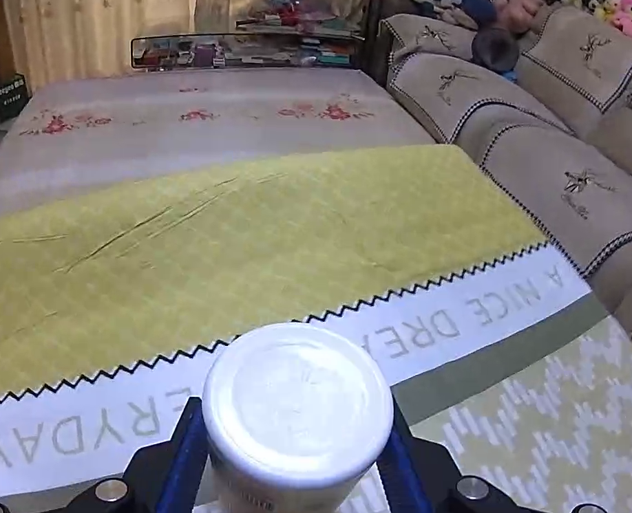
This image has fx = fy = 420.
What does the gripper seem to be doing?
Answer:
Holding or moving a white container
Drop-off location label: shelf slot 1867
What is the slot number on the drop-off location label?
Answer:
Slot 1867
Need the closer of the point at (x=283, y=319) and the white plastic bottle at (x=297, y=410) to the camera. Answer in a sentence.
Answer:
The white plastic bottle at (x=297, y=410) is the nearer one.
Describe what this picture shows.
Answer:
A gripper with dark blue and black fingers holds a white-topped container over a yellow, white and green patterned cloth, with a table-like surface with a floral cover and a beige sofa behind it.
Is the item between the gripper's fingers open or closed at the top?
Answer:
It is closed at the top.
